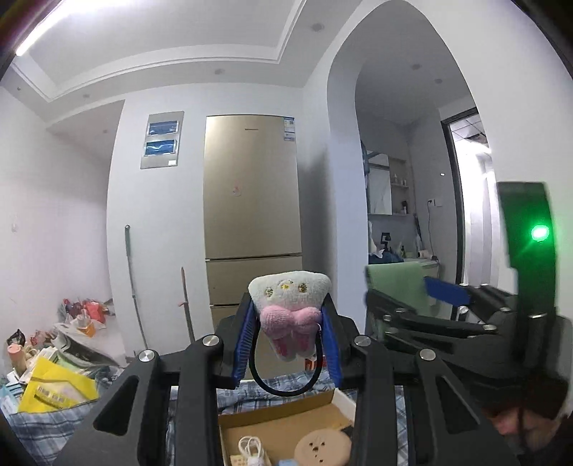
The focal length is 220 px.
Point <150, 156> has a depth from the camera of 1.42 m.
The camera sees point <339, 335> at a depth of 0.08 m.
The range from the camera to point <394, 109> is 1.73 m.
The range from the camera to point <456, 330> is 0.09 m.
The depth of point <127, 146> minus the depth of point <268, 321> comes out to 1.26 m.
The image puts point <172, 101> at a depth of 1.43 m.
